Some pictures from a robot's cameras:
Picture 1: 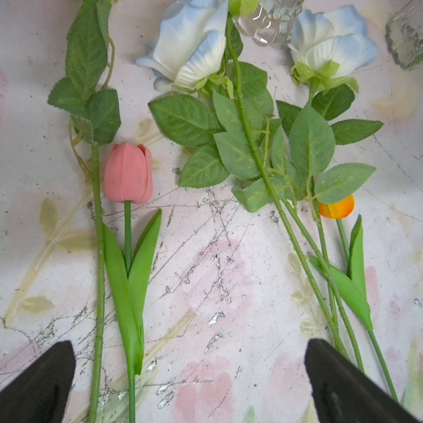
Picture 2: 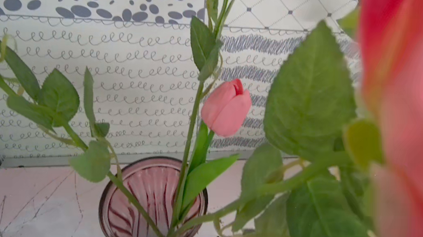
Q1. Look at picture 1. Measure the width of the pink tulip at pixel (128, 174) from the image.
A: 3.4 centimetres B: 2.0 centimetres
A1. A

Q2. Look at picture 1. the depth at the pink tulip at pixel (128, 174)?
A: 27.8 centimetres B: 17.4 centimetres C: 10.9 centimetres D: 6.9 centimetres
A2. B

